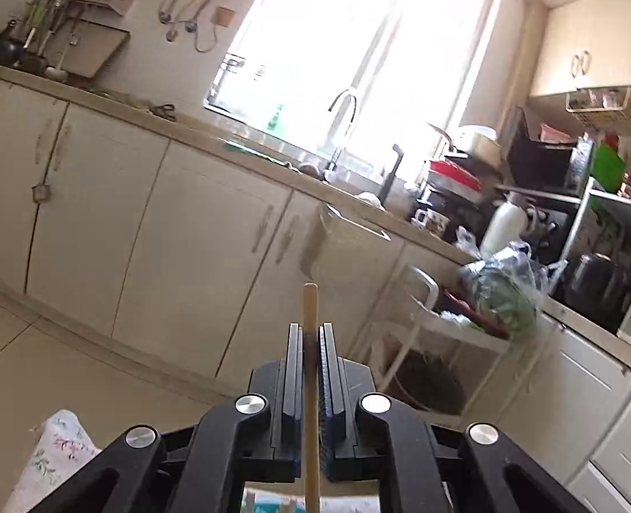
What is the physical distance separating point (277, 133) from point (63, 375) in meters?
1.261

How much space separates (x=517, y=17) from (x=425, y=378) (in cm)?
200.1

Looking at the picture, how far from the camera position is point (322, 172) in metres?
1.349

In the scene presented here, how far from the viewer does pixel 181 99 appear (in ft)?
4.333

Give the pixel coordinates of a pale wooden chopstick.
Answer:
(311, 309)

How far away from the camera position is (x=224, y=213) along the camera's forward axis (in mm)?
946

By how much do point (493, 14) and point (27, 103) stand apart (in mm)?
2226

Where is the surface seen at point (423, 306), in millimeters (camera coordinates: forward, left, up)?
(837, -267, -123)

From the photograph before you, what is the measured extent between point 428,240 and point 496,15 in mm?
1508

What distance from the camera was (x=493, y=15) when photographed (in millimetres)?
1443

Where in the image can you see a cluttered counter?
(622, 275)

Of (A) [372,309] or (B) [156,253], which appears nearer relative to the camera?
(B) [156,253]

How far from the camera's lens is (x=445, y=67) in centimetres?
155.2

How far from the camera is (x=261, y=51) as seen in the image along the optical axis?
1373 millimetres

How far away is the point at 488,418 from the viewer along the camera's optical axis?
2.925ft

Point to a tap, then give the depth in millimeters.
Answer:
(333, 158), 1354 millimeters

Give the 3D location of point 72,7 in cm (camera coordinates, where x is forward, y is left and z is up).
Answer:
(99.6, 108.8, 111.3)

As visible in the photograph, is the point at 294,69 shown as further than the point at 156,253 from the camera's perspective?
Yes

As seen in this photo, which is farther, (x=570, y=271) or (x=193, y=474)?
(x=570, y=271)

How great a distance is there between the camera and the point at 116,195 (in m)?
0.882
